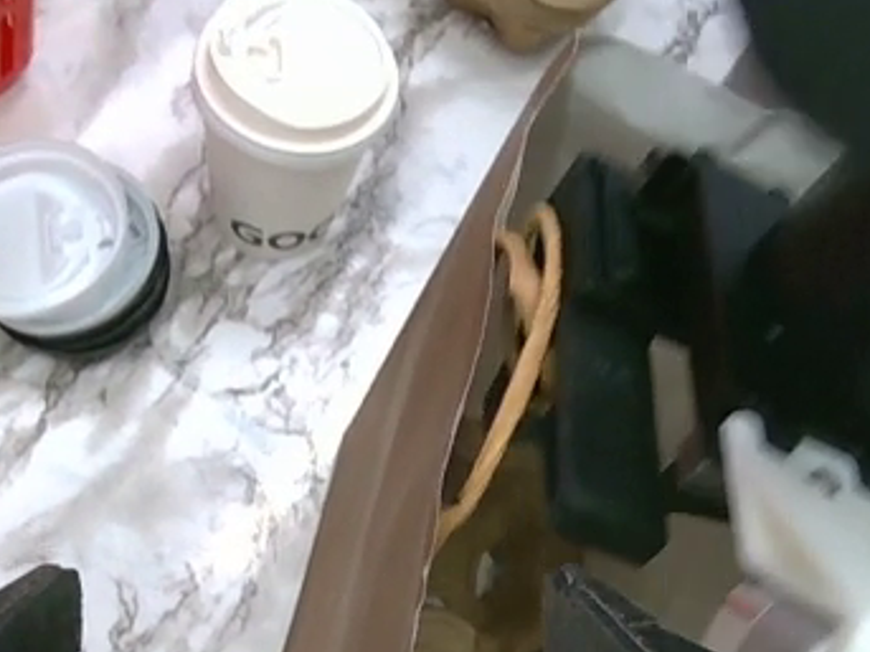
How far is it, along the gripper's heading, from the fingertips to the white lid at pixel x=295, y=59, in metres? 0.318 m.
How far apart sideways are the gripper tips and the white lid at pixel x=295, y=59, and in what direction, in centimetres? Left 1.6 cm.
